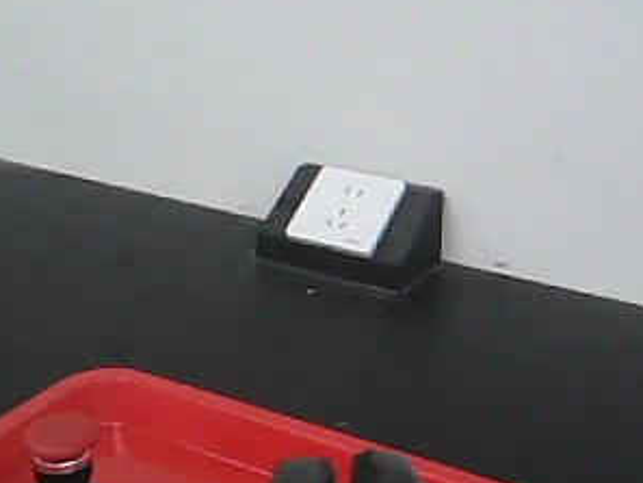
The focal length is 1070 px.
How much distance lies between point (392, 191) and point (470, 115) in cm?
9.6

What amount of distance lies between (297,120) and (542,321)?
0.31m

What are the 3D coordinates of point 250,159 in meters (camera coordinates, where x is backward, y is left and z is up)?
(-1.054, 0.070, 0.081)

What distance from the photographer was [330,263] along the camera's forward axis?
3.052 feet

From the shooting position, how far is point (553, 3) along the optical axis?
861mm

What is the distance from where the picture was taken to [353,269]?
36.29 inches

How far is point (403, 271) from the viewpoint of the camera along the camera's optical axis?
909 millimetres

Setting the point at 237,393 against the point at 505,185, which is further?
the point at 505,185

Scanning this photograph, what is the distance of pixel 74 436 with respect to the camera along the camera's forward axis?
1.756 ft

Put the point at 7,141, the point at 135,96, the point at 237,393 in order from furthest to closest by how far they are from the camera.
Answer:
the point at 7,141
the point at 135,96
the point at 237,393

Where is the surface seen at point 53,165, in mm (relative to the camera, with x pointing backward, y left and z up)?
(-1184, 294, 83)

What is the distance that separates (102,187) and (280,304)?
344 millimetres

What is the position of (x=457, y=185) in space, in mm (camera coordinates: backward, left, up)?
(-952, -121, 50)

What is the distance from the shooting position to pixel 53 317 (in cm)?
84.7

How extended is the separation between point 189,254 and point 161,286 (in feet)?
0.24

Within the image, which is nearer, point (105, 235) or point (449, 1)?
point (449, 1)

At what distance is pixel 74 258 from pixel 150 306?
0.13m

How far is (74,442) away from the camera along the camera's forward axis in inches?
20.94

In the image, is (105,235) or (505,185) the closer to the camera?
(505,185)

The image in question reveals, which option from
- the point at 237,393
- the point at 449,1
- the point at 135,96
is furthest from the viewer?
the point at 135,96

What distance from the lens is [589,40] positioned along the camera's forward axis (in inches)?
33.69

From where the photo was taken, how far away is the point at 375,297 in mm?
899

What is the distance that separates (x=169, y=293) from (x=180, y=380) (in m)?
0.15
